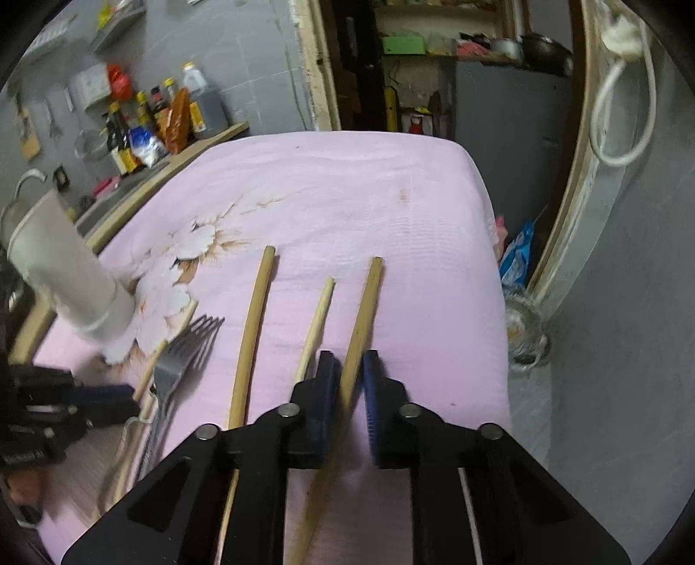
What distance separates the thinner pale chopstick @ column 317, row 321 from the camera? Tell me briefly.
The thinner pale chopstick @ column 317, row 321 sits about 5.5 inches away.
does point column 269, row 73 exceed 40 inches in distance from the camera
No
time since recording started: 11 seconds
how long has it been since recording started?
it's been 11 seconds since recording started.
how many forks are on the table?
just one
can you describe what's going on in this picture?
a black gripper is reaching over a surface covered in pale pink fabric with a floral pattern, with some thin wooden sticks lying on it. on the left there's a kitchen area with bottles and hanging utensils, and an open doorway at the back shows shelves with pots. another dark gripper-like part is visible at the left edge.
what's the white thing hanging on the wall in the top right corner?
it's a looped white hose or cord.
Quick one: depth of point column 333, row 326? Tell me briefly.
The camera is 5.5 inches from point column 333, row 326.
